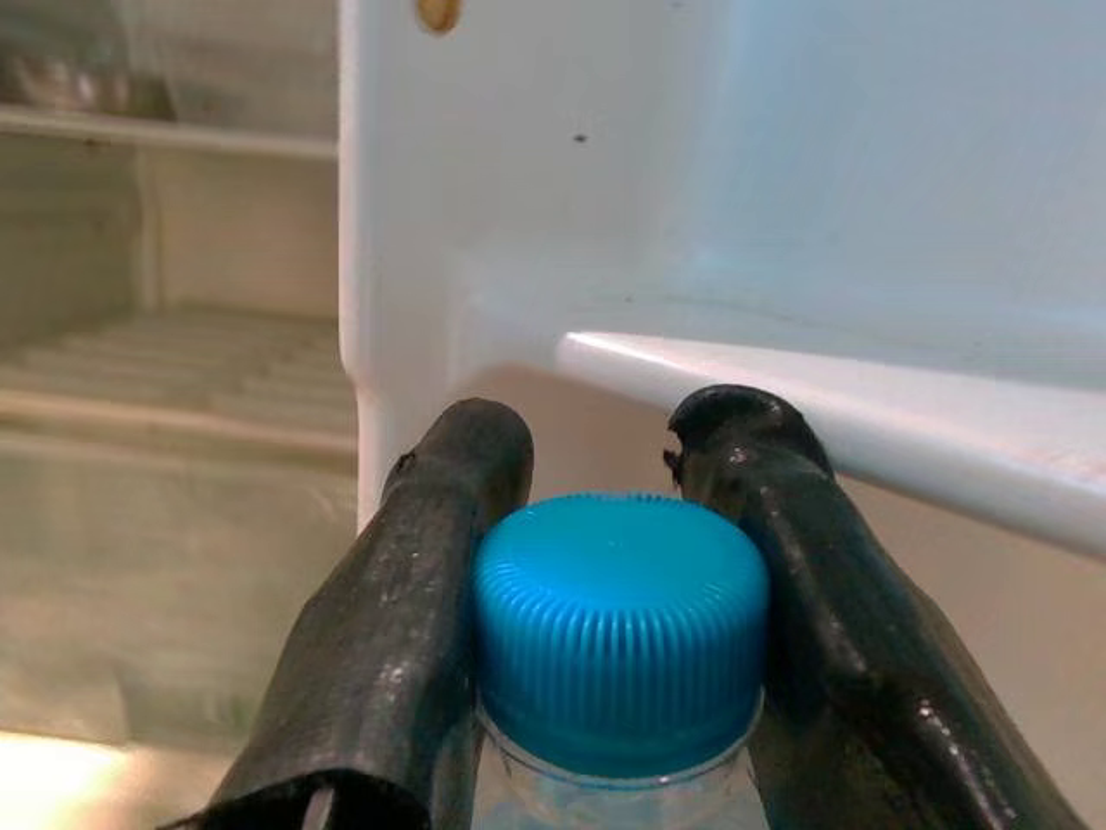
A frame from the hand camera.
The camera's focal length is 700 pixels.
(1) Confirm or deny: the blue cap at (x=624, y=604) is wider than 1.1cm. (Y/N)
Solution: Y
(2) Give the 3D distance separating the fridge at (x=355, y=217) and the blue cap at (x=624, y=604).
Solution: Straight line: 7.6cm.
